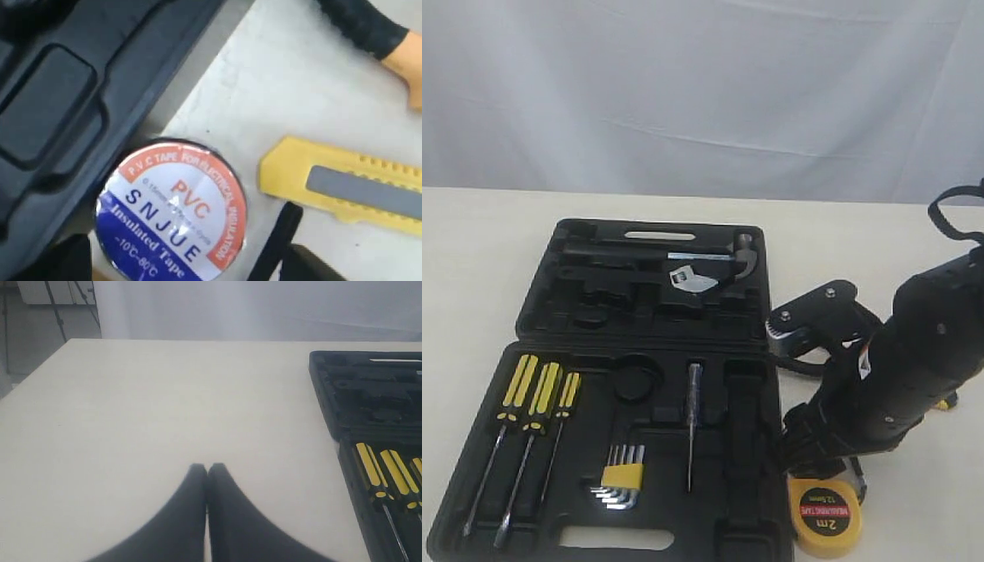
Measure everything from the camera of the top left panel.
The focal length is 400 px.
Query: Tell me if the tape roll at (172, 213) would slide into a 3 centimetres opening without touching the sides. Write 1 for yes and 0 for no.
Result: 0
